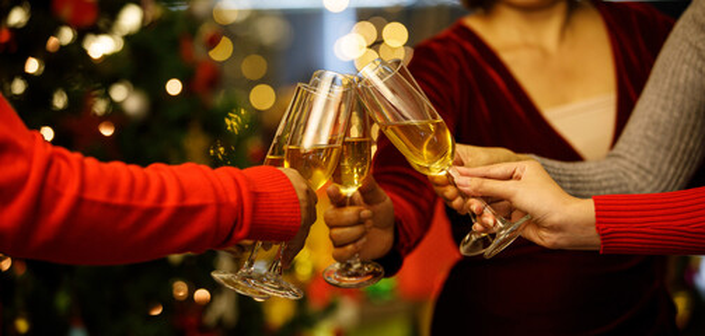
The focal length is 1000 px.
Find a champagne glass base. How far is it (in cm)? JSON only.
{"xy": [353, 275], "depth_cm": 112.5}
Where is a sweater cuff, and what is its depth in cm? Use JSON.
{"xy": [272, 205], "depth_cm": 98.8}
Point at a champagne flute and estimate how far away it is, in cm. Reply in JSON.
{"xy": [275, 269], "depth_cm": 105.9}
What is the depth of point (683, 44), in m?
1.209
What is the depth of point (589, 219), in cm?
102.7
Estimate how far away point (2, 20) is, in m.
1.423
